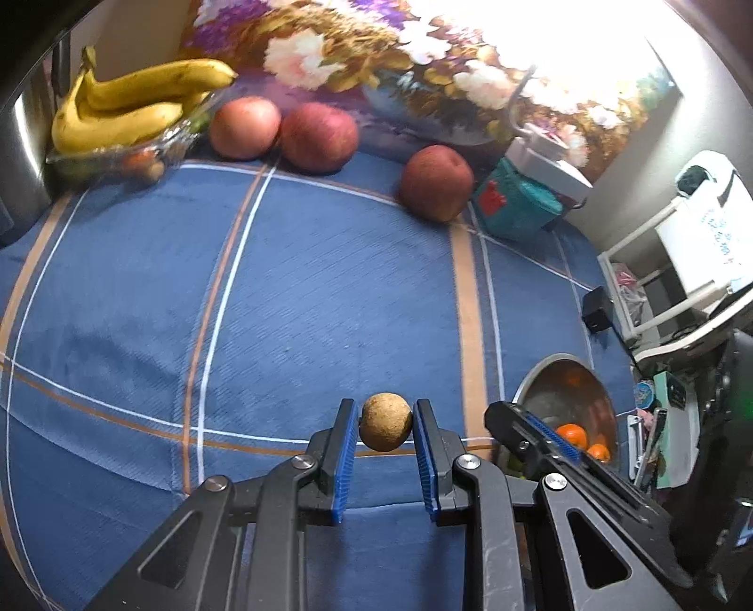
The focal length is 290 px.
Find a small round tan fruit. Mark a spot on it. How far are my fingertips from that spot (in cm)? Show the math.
Where the fingertips would meet: pixel (380, 405), depth: about 13.1 cm
Small round tan fruit: pixel (385, 421), depth: about 11.5 cm
Forward = object depth - fingertip depth = 11.5 - 13.1 = -1.6 cm
Right of the fingertips: about 0.2 cm
Down from the fingertips: about 0.3 cm
Distance = sqrt(forward^2 + right^2 + down^2) = sqrt((-1.6)^2 + 0.2^2 + 0.3^2) = 1.6 cm
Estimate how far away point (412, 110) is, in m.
0.252
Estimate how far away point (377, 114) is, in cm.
25.5
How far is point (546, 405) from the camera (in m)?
0.260
